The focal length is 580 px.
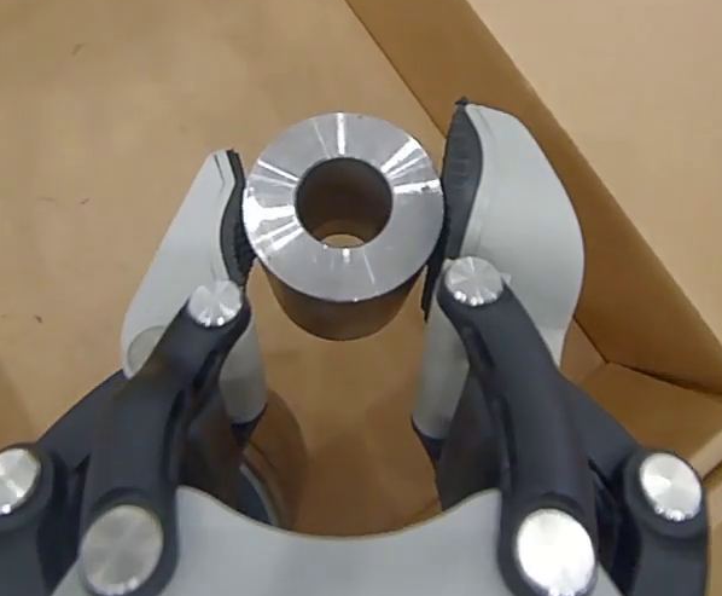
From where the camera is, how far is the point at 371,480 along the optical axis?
203 millimetres

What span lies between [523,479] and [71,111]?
193 mm

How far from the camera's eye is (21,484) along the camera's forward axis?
0.075 m

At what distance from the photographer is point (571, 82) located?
13.8cm

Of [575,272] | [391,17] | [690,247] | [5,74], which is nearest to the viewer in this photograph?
[575,272]

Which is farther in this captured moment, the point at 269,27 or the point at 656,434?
the point at 269,27

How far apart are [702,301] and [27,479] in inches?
5.43

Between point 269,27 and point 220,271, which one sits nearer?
point 220,271

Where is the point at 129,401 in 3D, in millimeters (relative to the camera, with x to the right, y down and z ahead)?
(-30, 13, 79)

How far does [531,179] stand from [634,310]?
78mm

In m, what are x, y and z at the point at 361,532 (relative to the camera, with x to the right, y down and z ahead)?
(-0.001, 0.072, 0.203)

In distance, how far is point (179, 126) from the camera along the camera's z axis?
0.642 ft

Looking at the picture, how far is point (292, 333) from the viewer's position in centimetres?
20.0

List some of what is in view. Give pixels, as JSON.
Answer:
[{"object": "metal bushing", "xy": [386, 250]}]

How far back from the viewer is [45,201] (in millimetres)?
196

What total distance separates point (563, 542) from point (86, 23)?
21.5cm

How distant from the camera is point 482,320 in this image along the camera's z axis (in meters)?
0.087

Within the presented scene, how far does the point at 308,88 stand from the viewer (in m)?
0.196
